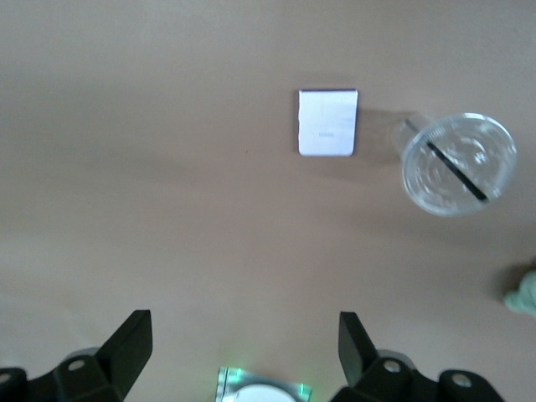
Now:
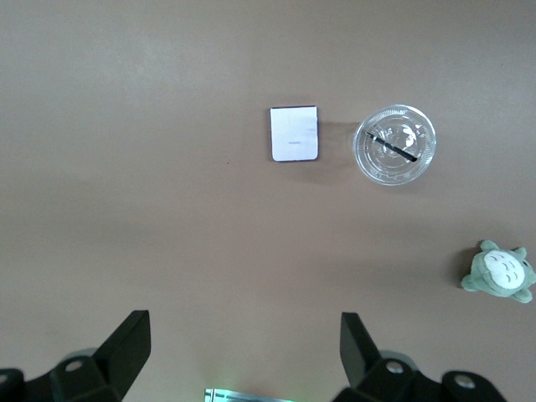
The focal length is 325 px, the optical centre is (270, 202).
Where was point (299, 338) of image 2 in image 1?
[315, 333]
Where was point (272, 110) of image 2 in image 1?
[301, 93]
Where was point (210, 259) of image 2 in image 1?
[225, 251]
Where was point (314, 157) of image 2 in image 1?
[349, 152]
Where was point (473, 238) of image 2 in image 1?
[529, 252]
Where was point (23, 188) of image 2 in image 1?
[26, 165]
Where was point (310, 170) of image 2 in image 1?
[342, 165]
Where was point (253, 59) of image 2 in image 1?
[281, 24]
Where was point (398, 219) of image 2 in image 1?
[440, 226]
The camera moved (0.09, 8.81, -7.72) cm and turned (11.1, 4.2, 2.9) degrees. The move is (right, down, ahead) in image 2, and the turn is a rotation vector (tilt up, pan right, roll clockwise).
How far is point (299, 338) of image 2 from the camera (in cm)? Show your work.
Same point in image 1: (315, 333)
Lens distortion: small
With the camera's turn undone = (315, 333) rotated by (-11.1, -4.2, -2.9) degrees = (303, 410)
Shift in y = 410 − 338 = 72 px
Pixels from centre = 410 − 202 = 208 px
Depth = (focal length × move down − pixels from centre × move ahead) ÷ shift = (325 × 8.81 − 208 × (-7.72)) ÷ 72 = (2863.25 − (-1605.76)) ÷ 72 = 4469.01 ÷ 72 = 62.1 cm
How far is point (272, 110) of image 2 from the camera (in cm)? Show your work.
Same point in image 1: (301, 93)
Lens distortion: small
With the camera's turn undone = (301, 93) rotated by (-11.1, -4.2, -2.9) degrees = (272, 159)
Shift in y = 159 − 110 = 49 px
Pixels from centre = 159 − 202 = -43 px
Depth = (focal length × move down − pixels from centre × move ahead) ÷ shift = (325 × 8.81 − (-43) × (-7.72)) ÷ 49 = (2863.25 − 331.96) ÷ 49 = 2531.29 ÷ 49 = 51.7 cm
